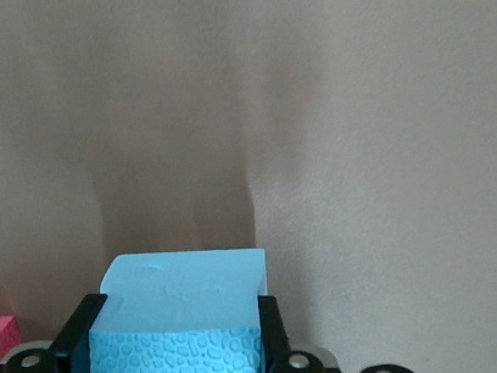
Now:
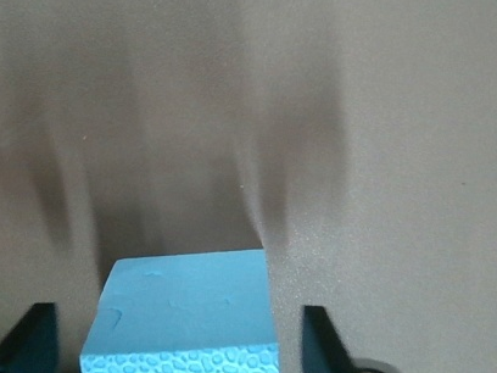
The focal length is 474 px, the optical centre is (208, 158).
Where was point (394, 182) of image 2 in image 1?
[369, 359]
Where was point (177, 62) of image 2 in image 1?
hidden
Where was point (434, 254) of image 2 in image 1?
out of view
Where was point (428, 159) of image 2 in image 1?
[396, 343]
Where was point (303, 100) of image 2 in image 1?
[298, 300]
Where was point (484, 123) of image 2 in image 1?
[440, 319]
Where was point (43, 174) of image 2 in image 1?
hidden
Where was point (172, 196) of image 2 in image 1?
hidden
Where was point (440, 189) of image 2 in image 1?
[406, 365]
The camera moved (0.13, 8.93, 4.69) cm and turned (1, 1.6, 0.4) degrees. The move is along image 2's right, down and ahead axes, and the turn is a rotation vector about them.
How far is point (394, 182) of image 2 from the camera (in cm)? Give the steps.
In image 1: (369, 359)
Lens distortion: small
With the camera's turn undone = (369, 359) rotated by (-1, -1.6, -0.4) degrees = (357, 366)
Shift in y = 366 - 182 = 184 px
Pixels from centre = 366 - 158 = 208 px
Depth = (focal length * move down - pixels from centre * move ahead) / shift = (474 * 8.93 - 208 * 4.69) / 184 = (4232.82 - 975.52) / 184 = 3257.3 / 184 = 17.7 cm
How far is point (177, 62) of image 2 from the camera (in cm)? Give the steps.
In image 1: hidden, so can't triangulate
Estimated depth ≈ 16.7 cm
